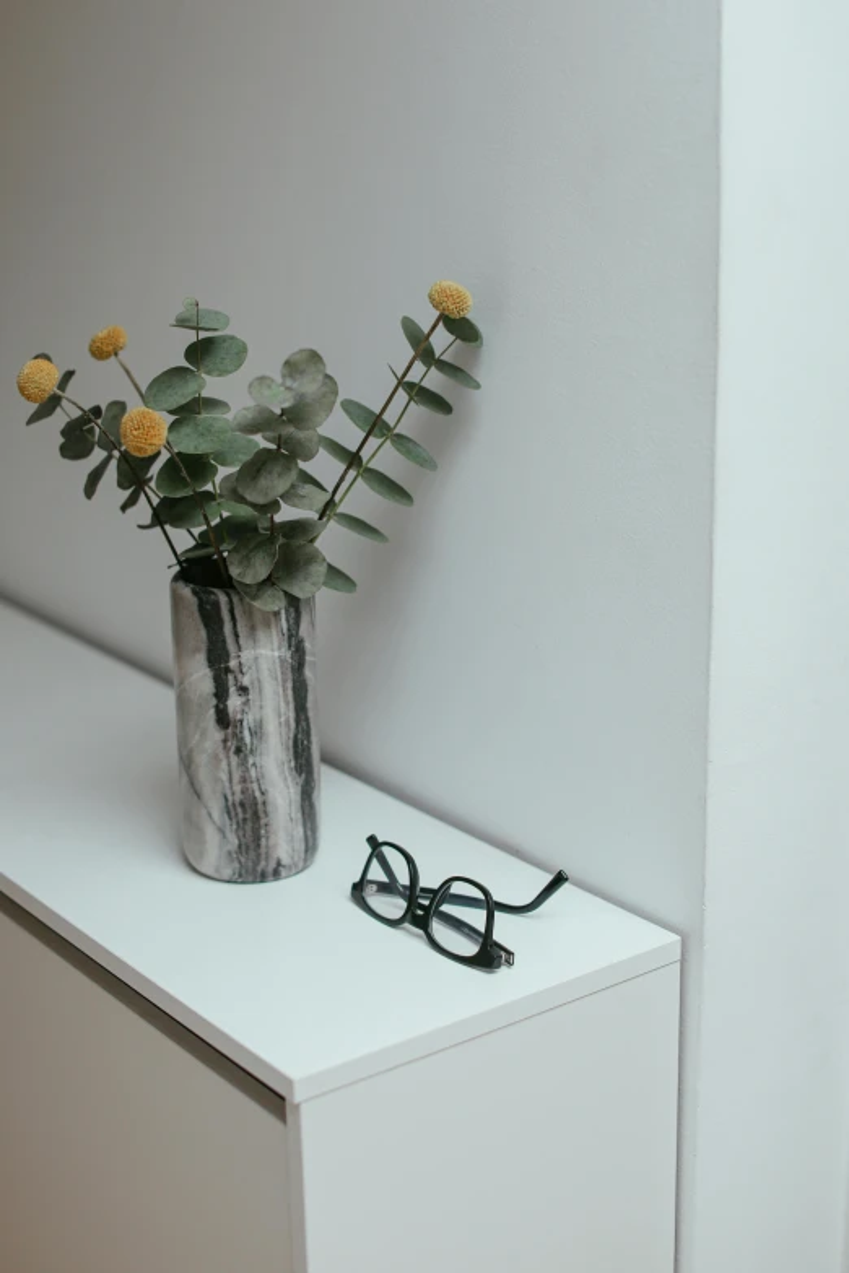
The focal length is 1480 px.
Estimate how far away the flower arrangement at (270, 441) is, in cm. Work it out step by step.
Endpoints: (17, 386), (478, 386)
True size ≈ 32.7 cm
Size in the image = 478 - 17 = 461 px
Depth = focal length * true size / size in the image = 1480 * 32.7 / 461 = 105.0 cm
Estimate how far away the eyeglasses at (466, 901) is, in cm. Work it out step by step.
Endpoints: (366, 842), (567, 881)
True size ≈ 15.0 cm
Size in the image = sqrt((567 - 366)^2 + (881 - 842)^2) = 205 px
Depth = focal length * true size / size in the image = 1480 * 15.0 / 205 = 108.3 cm
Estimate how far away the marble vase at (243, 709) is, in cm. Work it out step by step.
Endpoints: (234, 589), (243, 884)
True size ≈ 21.8 cm
Size in the image = sqrt((243 - 234)^2 + (884 - 589)^2) = 295 px
Depth = focal length * true size / size in the image = 1480 * 21.8 / 295 = 109.4 cm
